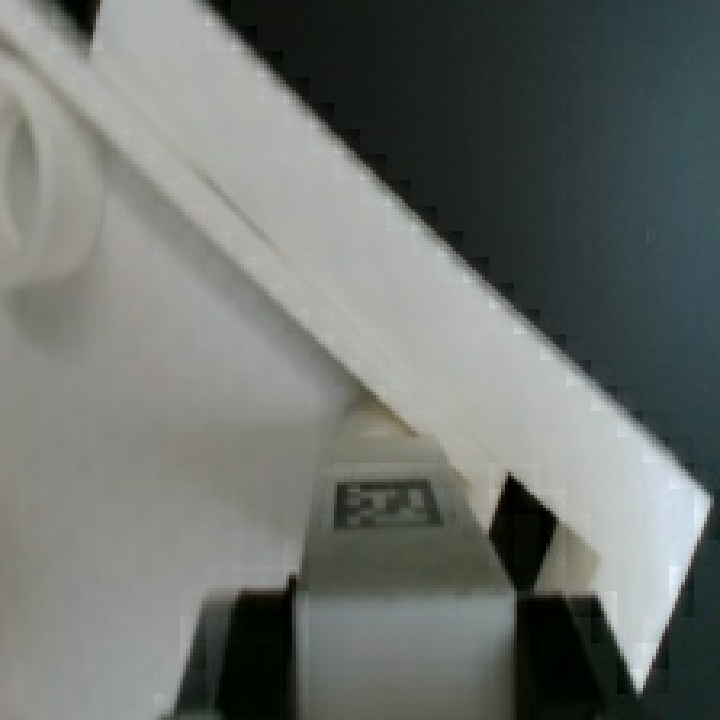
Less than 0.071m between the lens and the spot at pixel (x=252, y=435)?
Nope.
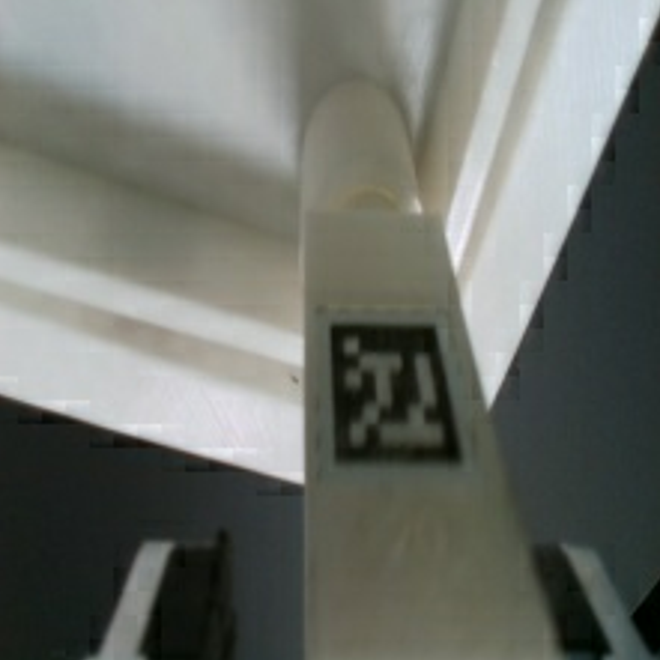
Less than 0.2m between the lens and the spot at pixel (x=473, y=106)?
Yep.
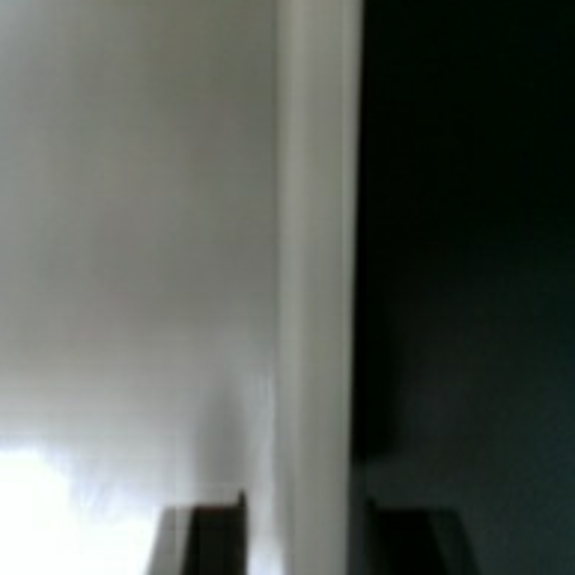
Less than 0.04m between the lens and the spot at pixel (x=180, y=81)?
Nope.
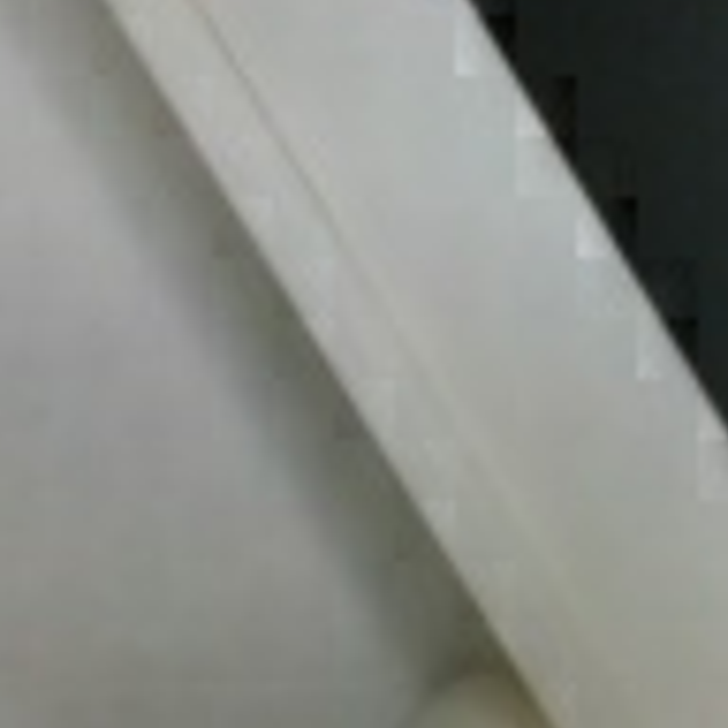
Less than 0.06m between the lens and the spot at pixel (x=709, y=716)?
Nope.
